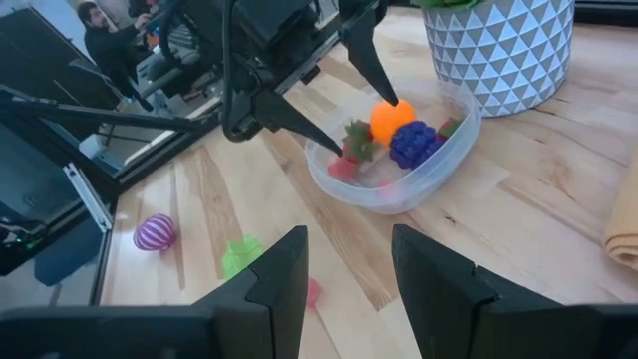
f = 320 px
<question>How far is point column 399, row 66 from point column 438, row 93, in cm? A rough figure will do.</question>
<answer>About 18 cm apart.</answer>
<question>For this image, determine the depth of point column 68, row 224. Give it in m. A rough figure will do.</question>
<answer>It's about 0.67 m away.</answer>
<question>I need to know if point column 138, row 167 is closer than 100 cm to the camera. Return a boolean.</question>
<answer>True</answer>
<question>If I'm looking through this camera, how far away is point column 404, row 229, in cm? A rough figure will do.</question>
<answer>Depth: 10 cm.</answer>
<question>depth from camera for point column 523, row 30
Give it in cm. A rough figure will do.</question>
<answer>About 28 cm from the camera.</answer>
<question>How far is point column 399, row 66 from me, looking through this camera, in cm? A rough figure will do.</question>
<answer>Depth: 52 cm.</answer>
